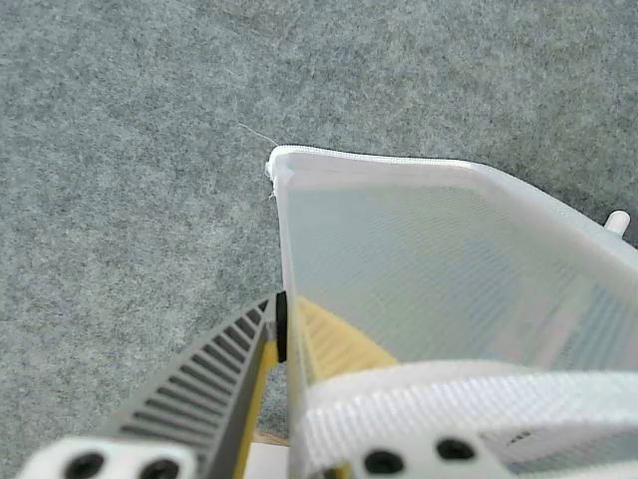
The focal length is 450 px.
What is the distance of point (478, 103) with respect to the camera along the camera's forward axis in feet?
0.856

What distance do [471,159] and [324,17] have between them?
114mm

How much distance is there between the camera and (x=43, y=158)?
24.2 cm

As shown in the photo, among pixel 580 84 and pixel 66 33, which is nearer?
pixel 66 33

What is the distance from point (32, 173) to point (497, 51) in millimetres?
265

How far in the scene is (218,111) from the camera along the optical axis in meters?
0.248

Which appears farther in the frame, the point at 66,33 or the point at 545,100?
the point at 545,100

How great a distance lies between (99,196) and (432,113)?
190mm

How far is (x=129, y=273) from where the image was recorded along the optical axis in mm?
251

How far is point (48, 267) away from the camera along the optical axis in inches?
9.73

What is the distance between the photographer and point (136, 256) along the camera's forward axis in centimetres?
25.0

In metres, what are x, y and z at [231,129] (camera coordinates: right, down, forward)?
(-0.042, -0.057, 0.249)

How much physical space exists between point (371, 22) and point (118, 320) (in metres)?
0.216

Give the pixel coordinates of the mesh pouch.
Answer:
(419, 270)

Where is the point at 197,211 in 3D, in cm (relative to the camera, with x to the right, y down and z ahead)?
(-6.1, -1.2, 25.1)

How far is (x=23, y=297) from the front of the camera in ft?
0.812

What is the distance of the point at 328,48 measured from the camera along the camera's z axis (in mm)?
249
